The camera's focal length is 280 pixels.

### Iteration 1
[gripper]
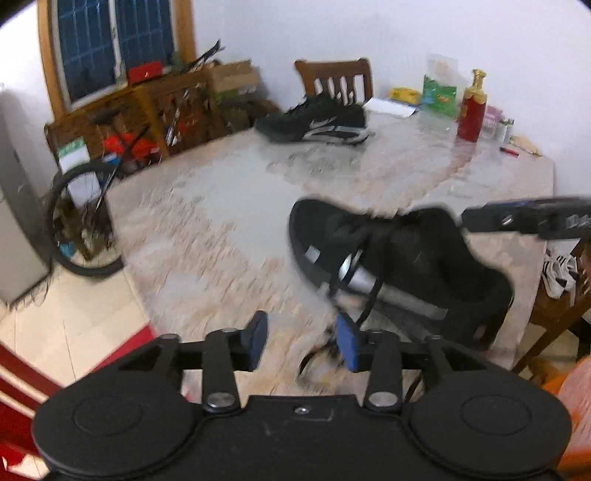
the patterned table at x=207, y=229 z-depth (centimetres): 42
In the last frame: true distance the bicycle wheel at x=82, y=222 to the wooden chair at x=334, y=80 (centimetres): 158
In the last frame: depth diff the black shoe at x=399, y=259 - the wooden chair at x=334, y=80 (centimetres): -74

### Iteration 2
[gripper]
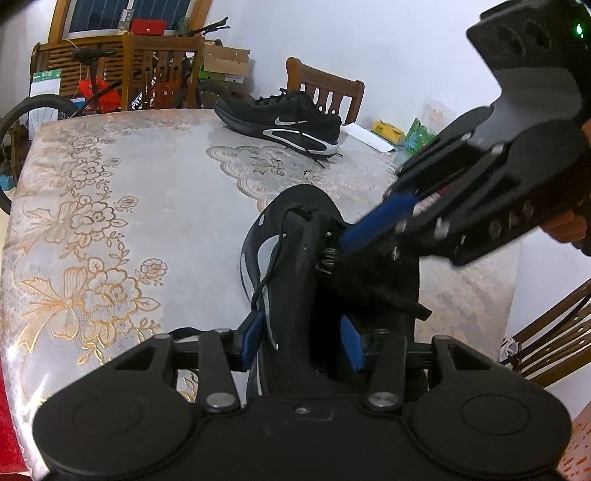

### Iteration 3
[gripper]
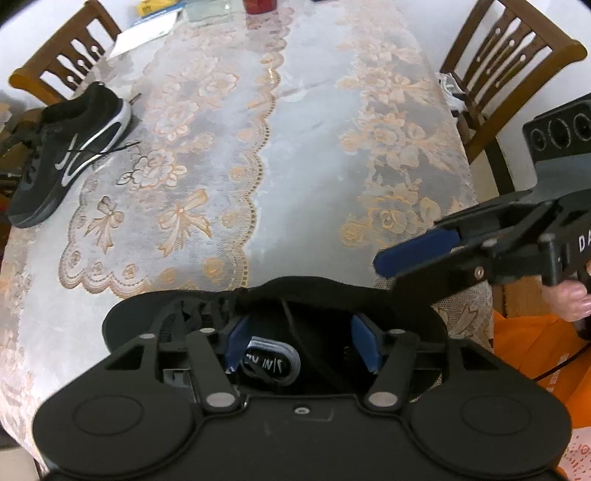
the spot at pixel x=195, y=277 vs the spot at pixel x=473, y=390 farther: spot at pixel x=195, y=277
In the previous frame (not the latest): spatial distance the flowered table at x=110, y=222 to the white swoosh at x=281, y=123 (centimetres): 41
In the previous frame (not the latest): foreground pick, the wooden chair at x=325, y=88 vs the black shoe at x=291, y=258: black shoe

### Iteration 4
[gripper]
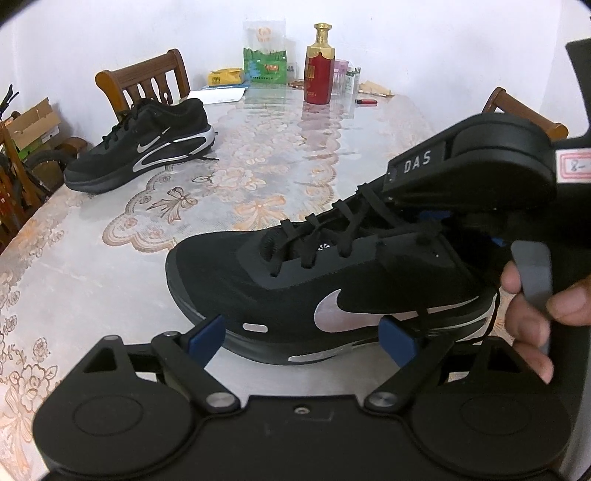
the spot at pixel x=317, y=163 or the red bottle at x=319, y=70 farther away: red bottle at x=319, y=70
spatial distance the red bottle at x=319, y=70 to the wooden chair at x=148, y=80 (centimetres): 57
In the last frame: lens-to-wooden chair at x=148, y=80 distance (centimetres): 68
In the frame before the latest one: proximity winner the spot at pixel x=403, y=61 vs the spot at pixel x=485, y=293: spot at pixel x=485, y=293
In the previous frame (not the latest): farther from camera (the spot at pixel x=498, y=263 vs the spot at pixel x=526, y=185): spot at pixel x=526, y=185
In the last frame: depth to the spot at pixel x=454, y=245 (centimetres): 17
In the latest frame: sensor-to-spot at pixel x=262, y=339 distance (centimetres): 19
